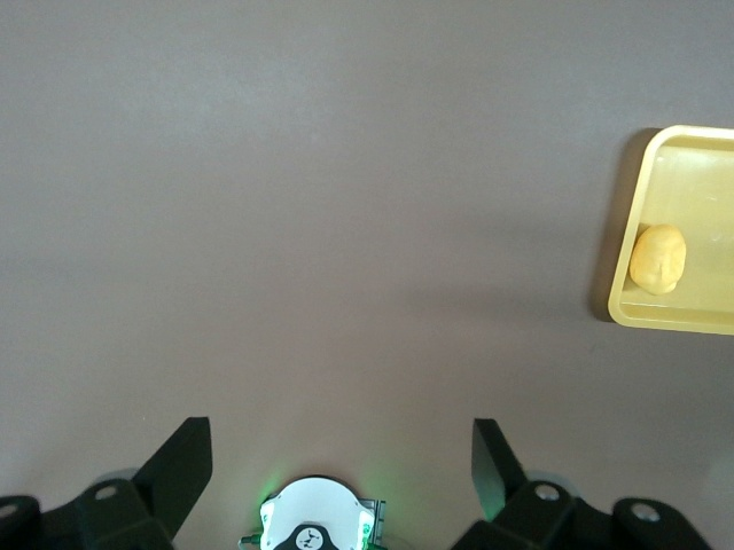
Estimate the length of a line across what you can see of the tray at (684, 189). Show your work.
True size ≈ 26.8 cm
Edges: (670, 127), (670, 329)
Size in the image = 329 - 127 = 202 px
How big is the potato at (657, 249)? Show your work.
True size ≈ 8.9 cm
Edges: (657, 225), (657, 293)
Size in the image = 293 - 225 = 68 px
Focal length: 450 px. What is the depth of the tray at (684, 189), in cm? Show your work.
Distance = focal length * true size / size in the image = 450 * 26.8 / 202 = 59.7 cm
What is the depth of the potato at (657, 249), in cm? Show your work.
Distance = focal length * true size / size in the image = 450 * 8.9 / 68 = 58.9 cm
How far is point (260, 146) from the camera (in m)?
0.58
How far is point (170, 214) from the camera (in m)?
0.61
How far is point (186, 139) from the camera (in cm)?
58.3
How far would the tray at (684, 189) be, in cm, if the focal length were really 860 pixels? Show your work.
Distance = focal length * true size / size in the image = 860 * 26.8 / 202 = 114.1 cm
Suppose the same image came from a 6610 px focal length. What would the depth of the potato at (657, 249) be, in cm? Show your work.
Distance = focal length * true size / size in the image = 6610 * 8.9 / 68 = 865.1 cm
